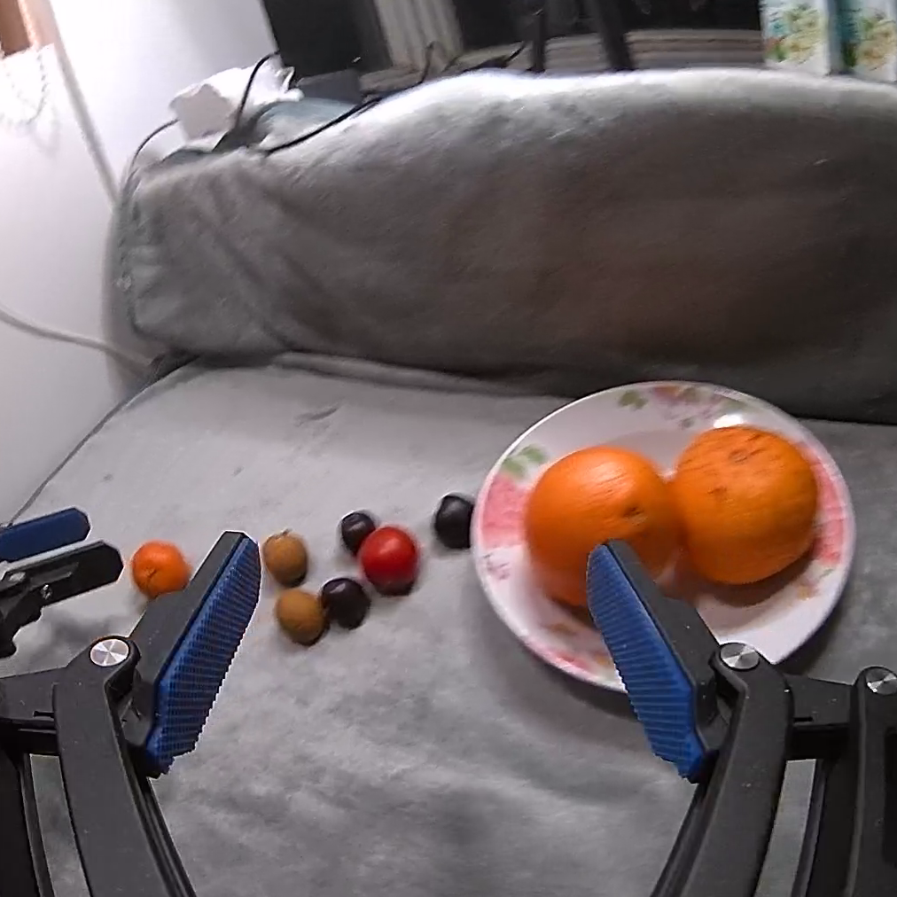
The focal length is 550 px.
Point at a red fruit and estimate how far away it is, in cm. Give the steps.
Location: (388, 556)
Edges: (388, 526), (388, 595)
Apparent span = 595 − 526 = 69 px
Physical span ≈ 3.5 cm
Distance = focal length × physical span ÷ apparent span = 550 × 3.5 ÷ 69 = 27.9 cm
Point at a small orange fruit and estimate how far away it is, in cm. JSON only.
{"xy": [157, 568], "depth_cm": 28.8}
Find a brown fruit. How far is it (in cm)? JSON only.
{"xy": [300, 612], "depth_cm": 24.8}
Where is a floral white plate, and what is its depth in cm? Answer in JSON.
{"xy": [654, 420], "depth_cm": 28.4}
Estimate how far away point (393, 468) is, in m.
0.341
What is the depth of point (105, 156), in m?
0.456
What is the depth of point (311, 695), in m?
0.226
